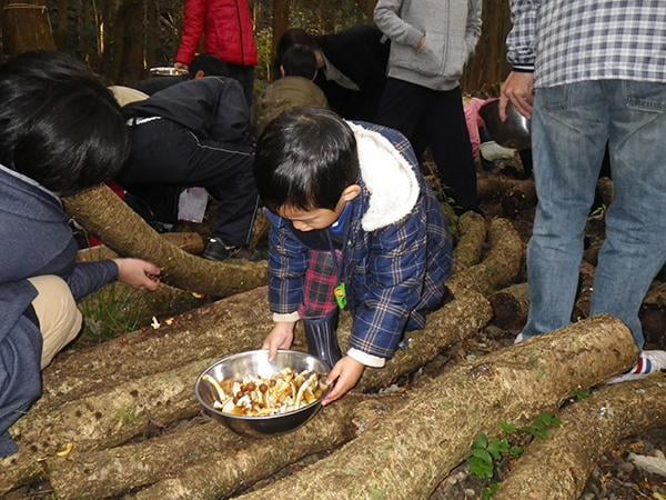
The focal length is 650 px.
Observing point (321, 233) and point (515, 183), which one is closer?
point (321, 233)

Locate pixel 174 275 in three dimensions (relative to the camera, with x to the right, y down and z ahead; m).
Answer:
(-0.83, 0.13, 3.38)

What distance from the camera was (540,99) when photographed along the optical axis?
2648 mm

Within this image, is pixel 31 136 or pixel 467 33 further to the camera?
pixel 467 33

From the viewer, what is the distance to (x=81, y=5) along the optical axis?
815 cm

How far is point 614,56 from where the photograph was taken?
2312 millimetres

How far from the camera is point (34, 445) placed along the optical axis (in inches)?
89.0

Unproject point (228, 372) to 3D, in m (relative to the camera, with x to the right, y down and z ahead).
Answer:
(-0.40, 0.47, 2.45)

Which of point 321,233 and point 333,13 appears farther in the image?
point 333,13

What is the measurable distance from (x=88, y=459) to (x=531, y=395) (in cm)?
151

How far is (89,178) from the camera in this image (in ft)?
7.24

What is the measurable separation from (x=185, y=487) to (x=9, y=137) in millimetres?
1246

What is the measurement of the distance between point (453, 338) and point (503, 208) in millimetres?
2700

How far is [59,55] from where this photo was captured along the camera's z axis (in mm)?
2240

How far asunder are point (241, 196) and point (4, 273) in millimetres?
1902

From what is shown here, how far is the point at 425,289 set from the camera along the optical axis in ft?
9.99

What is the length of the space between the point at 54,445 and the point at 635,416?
86.9 inches

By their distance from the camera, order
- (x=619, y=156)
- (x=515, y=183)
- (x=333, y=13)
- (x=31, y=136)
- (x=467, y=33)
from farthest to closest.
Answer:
(x=333, y=13), (x=515, y=183), (x=467, y=33), (x=619, y=156), (x=31, y=136)

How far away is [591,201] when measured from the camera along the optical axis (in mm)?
2646

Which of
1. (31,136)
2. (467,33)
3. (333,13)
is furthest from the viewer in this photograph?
(333,13)

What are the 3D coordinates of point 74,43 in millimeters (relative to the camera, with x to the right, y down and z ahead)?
(-3230, -2577, 8094)

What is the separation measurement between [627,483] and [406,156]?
148cm

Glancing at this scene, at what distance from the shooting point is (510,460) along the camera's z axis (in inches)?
93.7
